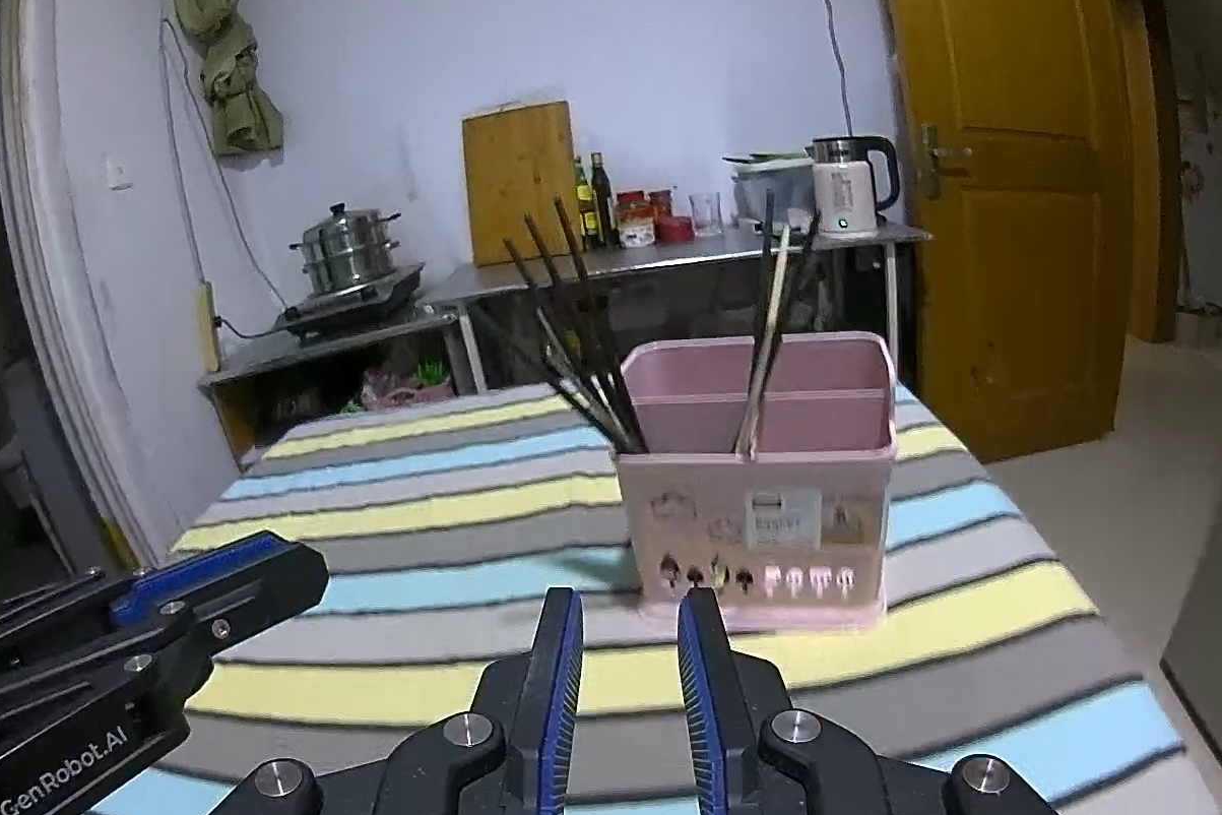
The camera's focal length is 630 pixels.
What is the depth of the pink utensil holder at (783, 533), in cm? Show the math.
Physical size ~ 13.7 cm
Edges: (619, 487), (888, 478)
Size in the image = sqrt((888 - 619)**2 + (487 - 478)**2) = 269 px
Distance from the camera = focal length * physical size / size in the image = 630 * 13.7 / 269 = 32.1 cm
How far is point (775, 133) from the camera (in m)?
1.599
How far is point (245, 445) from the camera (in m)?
1.497
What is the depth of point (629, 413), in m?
0.335
